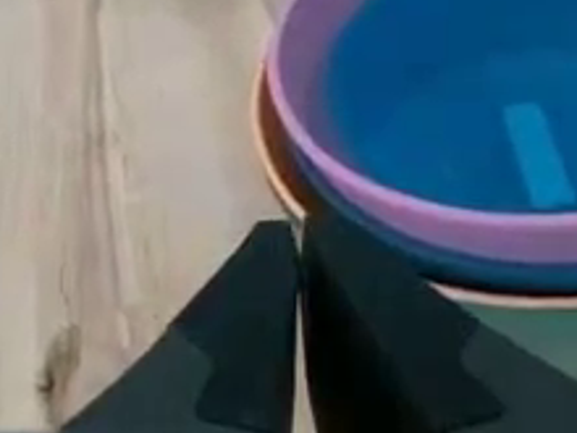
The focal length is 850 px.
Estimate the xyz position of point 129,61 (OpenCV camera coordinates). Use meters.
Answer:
(-0.084, -0.082, 0.442)

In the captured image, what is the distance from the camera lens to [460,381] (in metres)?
0.07

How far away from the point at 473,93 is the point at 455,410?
243mm

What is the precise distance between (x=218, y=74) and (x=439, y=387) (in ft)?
1.18

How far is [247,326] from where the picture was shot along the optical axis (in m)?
0.07

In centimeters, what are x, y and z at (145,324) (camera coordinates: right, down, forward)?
(-5.4, 3.9, 32.2)

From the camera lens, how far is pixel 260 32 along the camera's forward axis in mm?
426

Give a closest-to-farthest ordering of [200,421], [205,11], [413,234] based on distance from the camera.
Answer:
[200,421] → [413,234] → [205,11]

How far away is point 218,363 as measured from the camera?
69mm

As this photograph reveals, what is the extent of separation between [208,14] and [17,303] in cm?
18.9

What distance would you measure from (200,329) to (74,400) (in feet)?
0.82

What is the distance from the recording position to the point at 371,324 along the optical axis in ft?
0.26

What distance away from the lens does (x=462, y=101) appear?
29.4 centimetres

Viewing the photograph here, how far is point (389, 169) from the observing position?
0.28m

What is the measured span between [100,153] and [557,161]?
0.21 m

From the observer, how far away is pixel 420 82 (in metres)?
0.29

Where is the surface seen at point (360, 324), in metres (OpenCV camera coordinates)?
(0.006, 0.009, 0.079)

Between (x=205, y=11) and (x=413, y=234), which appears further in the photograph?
(x=205, y=11)

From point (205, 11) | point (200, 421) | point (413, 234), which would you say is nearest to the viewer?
point (200, 421)

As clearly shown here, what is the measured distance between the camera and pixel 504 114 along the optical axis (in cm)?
28.9

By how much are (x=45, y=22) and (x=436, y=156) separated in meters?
0.30
